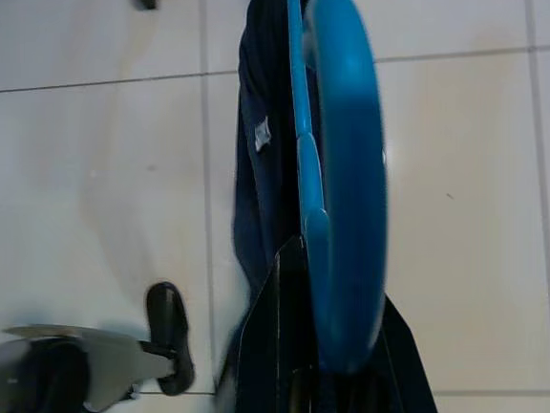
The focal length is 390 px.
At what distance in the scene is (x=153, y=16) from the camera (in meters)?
0.714

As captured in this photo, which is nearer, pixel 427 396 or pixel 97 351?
pixel 427 396

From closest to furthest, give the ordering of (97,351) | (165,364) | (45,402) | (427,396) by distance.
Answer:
(427,396) → (45,402) → (97,351) → (165,364)

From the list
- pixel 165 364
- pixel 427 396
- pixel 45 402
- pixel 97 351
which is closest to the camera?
pixel 427 396

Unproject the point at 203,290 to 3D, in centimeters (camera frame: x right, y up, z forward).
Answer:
(-12.8, -15.0, 69.8)

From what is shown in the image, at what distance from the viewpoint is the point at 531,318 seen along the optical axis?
2.123ft

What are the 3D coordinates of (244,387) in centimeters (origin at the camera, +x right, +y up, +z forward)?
(-0.5, -2.9, 6.2)

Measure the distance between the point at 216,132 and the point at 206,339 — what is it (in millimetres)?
375

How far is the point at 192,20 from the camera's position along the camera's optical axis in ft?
2.308

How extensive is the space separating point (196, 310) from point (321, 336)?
0.672 m

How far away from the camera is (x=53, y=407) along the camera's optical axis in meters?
0.362

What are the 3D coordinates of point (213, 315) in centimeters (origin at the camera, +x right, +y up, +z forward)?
(-11.0, -19.4, 69.5)

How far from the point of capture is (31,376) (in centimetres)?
35.4

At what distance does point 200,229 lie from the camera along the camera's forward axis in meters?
0.683

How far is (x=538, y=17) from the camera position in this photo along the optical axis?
2.124 feet

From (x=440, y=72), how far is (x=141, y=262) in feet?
2.092

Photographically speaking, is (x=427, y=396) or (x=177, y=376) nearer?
(x=427, y=396)

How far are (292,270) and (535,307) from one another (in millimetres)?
736

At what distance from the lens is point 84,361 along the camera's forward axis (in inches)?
16.08

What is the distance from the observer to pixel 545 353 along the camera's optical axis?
644mm

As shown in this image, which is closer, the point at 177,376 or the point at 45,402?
the point at 45,402

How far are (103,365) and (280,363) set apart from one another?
455 mm

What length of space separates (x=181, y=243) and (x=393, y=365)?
2.139ft
